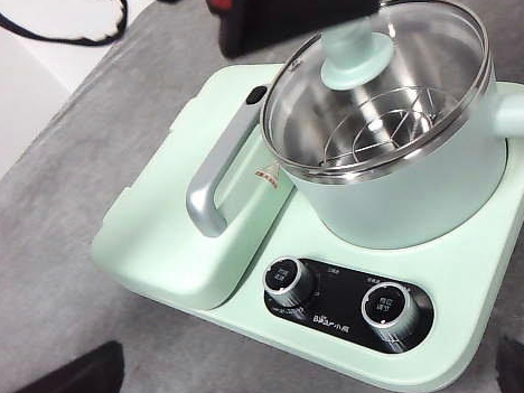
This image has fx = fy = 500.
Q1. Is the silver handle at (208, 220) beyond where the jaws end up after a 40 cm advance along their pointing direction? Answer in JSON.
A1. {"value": false}

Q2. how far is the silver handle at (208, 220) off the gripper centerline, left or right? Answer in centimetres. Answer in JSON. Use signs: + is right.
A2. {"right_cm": -7.7}

